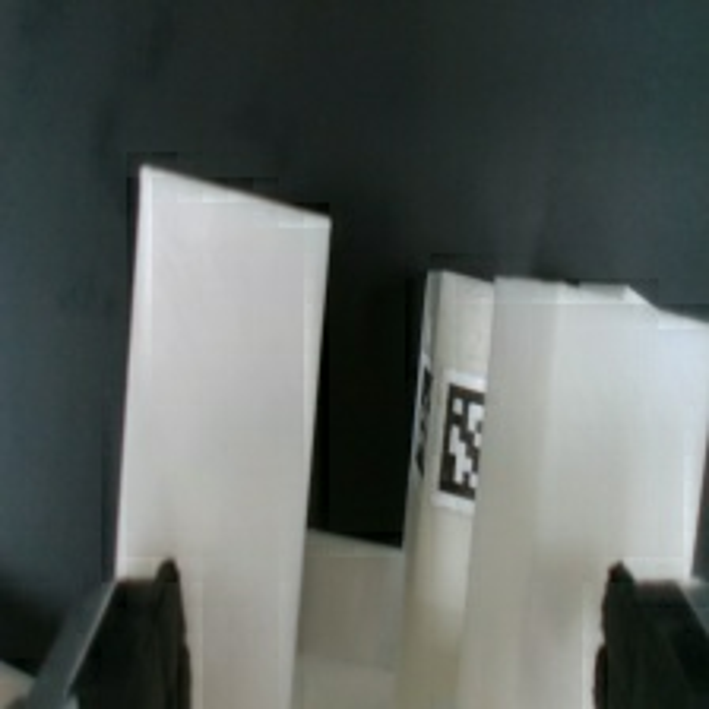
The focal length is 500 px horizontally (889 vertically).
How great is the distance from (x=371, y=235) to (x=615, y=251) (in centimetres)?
9.4

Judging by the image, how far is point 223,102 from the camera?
17.7 centimetres

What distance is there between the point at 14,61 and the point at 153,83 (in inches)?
1.82

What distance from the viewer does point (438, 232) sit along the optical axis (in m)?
0.185

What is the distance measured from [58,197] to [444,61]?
0.453 ft

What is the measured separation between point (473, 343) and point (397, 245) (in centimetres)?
4.1

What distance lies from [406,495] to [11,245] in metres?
0.148

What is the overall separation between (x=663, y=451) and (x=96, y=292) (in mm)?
171

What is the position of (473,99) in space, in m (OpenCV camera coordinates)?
(0.042, -0.051, 0.184)

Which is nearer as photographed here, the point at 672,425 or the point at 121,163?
the point at 672,425

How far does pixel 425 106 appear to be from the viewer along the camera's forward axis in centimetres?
18.2

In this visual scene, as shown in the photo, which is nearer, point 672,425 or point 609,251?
point 672,425

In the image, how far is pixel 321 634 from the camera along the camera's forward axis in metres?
0.184

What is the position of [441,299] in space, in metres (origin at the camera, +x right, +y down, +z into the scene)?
(0.026, -0.009, 0.159)

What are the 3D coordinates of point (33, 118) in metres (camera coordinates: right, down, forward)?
(-0.111, -0.044, 0.171)

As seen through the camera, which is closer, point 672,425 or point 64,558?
point 672,425

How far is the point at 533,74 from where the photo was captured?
0.185 metres

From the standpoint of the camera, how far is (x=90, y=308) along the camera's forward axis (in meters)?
0.176

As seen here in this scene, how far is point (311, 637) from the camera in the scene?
183 millimetres

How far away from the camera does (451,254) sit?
18.6 centimetres

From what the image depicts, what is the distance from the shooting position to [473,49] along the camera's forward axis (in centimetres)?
18.3
